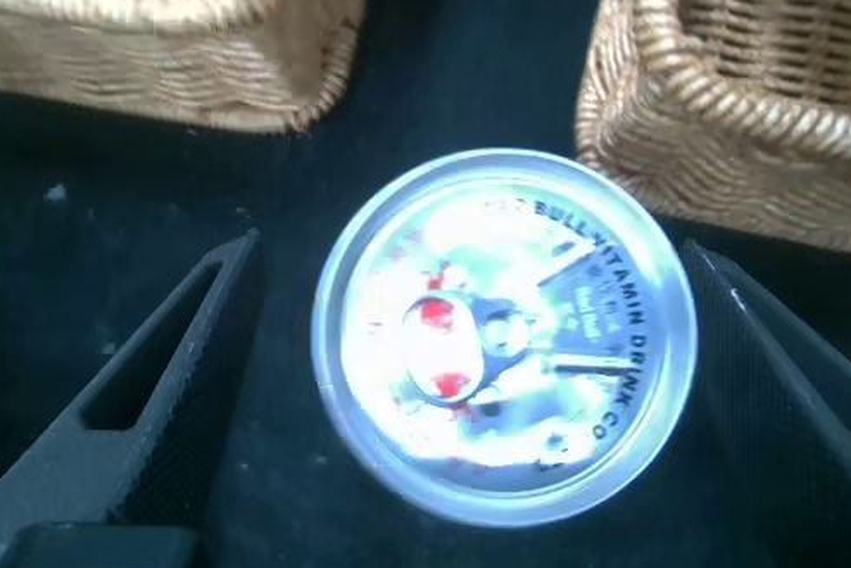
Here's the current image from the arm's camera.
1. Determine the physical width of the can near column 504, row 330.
around 6.0 cm
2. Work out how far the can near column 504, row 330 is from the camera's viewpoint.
around 8.9 cm
